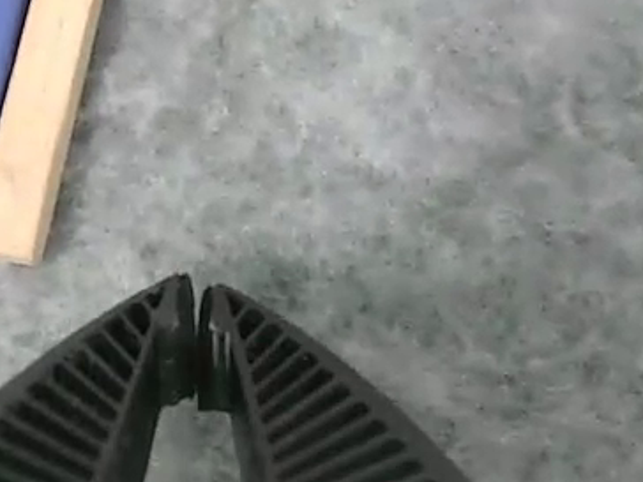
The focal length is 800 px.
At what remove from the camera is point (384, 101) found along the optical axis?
14.8cm

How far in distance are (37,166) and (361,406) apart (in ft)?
0.222

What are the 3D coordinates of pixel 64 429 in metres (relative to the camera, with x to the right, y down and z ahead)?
(-0.030, 0.022, 0.094)

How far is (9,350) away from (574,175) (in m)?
0.104

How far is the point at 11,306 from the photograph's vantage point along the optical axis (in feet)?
0.441

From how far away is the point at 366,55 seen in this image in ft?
0.489

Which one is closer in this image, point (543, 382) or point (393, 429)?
point (393, 429)

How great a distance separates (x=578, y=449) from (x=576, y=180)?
0.152 feet

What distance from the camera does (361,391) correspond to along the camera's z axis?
0.103 metres

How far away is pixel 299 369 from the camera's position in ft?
0.358

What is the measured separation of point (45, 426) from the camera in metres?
0.095

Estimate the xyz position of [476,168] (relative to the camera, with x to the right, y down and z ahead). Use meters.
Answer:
(0.028, -0.013, 0.149)

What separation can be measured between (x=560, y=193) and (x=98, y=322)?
3.40 inches

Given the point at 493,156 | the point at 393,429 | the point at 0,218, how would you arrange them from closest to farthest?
the point at 393,429 → the point at 0,218 → the point at 493,156

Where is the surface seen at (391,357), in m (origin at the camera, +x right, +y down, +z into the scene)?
(0.012, 0.020, 0.142)

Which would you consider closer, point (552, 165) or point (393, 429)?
point (393, 429)

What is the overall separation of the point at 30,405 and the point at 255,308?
3.5 cm

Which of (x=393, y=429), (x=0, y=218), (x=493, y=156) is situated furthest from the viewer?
(x=493, y=156)

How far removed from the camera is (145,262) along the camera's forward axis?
13.9cm

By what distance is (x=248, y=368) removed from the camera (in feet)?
0.352

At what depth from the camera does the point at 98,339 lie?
0.109m
